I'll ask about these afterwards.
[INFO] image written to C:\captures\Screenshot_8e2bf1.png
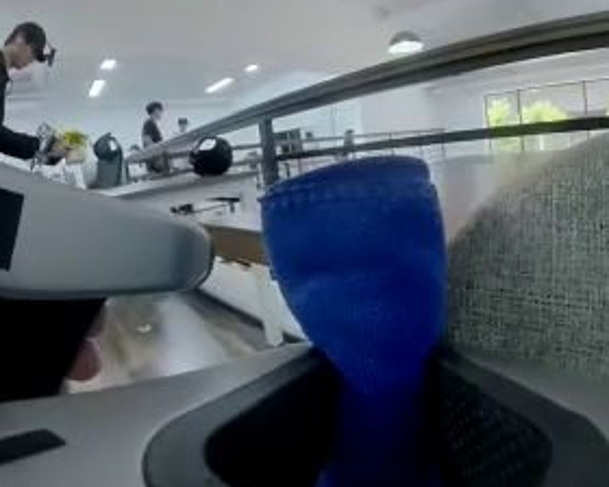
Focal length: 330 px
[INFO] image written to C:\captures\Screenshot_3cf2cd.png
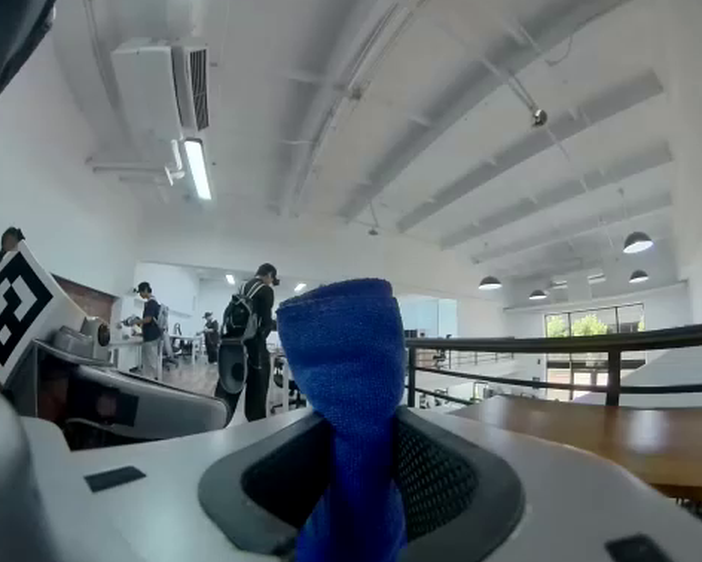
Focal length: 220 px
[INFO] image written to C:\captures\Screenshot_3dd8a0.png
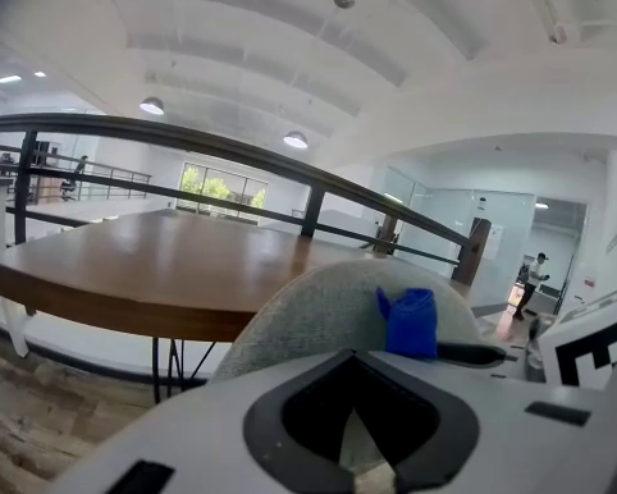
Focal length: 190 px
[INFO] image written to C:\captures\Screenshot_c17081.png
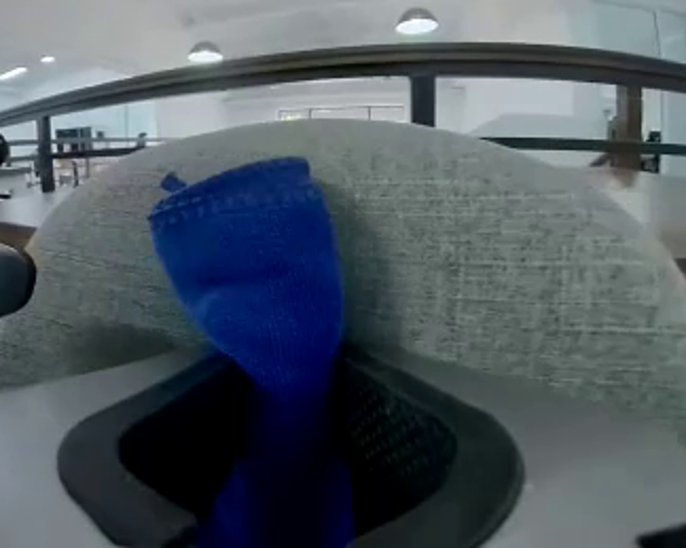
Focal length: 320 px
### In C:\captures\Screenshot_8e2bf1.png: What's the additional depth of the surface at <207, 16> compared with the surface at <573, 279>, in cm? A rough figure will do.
364 cm

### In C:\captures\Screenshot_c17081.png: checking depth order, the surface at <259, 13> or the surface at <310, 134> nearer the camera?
the surface at <310, 134>

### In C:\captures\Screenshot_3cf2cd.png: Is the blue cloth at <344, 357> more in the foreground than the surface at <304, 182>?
yes

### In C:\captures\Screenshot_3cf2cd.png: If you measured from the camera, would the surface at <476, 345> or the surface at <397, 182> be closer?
the surface at <476, 345>

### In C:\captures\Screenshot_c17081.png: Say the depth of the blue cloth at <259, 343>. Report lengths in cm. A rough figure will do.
9 cm

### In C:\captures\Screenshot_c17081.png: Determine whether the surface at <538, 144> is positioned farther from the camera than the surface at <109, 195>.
yes

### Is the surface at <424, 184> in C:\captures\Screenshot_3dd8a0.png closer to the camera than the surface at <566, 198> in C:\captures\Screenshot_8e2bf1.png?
no

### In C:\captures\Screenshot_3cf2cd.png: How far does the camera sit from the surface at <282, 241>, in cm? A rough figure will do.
446 cm

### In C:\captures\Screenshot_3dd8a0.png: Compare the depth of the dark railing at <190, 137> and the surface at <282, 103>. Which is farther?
the surface at <282, 103>

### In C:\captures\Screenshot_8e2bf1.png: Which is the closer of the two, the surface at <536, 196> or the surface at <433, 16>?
the surface at <536, 196>

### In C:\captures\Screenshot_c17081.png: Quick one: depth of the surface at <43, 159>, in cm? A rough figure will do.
89 cm

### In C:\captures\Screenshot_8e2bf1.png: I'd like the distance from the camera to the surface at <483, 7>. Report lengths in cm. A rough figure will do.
420 cm

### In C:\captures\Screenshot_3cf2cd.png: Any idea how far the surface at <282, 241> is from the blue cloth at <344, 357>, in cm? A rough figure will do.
466 cm

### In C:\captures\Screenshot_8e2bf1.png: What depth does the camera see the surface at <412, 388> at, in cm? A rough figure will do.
10 cm

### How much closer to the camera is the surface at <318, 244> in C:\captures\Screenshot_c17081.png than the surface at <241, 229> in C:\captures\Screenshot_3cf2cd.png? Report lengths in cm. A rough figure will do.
408 cm

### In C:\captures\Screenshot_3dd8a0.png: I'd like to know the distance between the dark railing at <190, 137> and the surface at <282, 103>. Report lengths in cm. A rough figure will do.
477 cm

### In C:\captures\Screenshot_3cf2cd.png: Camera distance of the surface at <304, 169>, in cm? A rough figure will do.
319 cm

